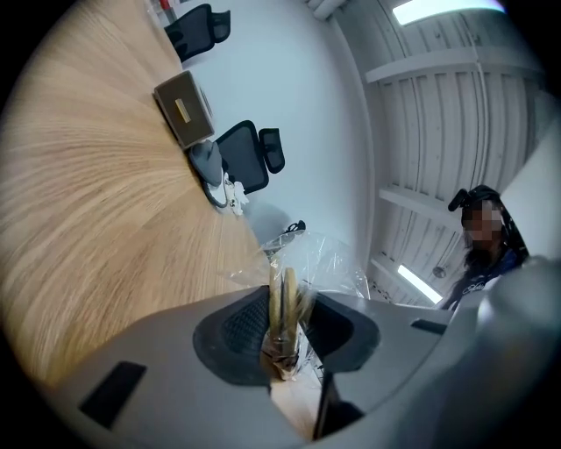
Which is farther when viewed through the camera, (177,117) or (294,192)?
(294,192)

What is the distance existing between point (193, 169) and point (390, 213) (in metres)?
2.986

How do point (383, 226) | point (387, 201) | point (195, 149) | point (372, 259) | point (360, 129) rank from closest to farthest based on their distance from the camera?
point (195, 149)
point (360, 129)
point (387, 201)
point (383, 226)
point (372, 259)

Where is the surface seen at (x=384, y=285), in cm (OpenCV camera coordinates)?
(293.5, 182.6, 305.5)

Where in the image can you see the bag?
(329, 262)

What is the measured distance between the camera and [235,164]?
32.76 inches

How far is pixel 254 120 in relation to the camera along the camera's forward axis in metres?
1.127

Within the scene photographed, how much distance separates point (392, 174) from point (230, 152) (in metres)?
2.453

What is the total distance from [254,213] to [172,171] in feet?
4.708

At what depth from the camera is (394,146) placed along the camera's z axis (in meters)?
1.512

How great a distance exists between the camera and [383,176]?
1.810 metres

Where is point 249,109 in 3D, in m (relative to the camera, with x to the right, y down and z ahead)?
(-0.329, -1.125, 1.060)

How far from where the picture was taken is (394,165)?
1674mm

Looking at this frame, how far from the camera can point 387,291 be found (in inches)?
116.07

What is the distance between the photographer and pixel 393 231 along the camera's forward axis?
2243 millimetres

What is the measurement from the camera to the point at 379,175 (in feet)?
5.838

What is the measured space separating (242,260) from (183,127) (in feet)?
0.976

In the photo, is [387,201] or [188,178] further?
[387,201]
